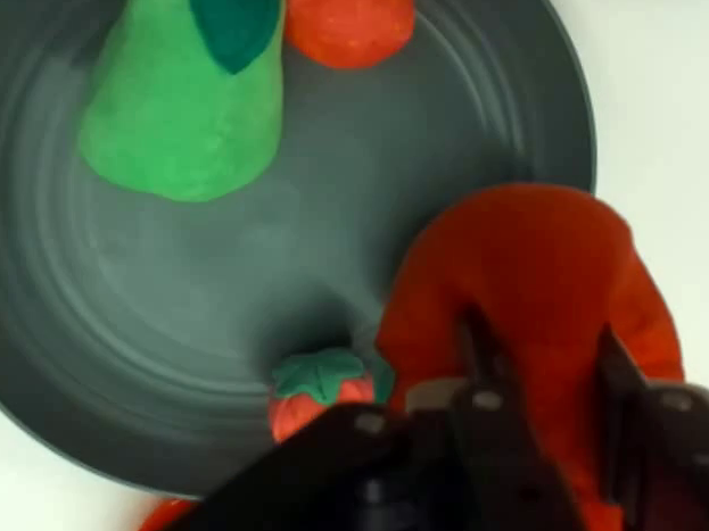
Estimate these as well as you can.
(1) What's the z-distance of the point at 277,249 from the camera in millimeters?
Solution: 351
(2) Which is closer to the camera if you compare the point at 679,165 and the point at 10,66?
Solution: point at 10,66
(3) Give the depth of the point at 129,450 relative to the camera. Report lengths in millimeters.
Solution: 349
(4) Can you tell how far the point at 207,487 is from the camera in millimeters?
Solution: 361
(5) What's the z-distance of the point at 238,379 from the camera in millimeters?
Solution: 368
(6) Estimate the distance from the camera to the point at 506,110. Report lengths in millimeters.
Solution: 339
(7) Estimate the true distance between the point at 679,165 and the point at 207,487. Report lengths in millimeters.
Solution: 261
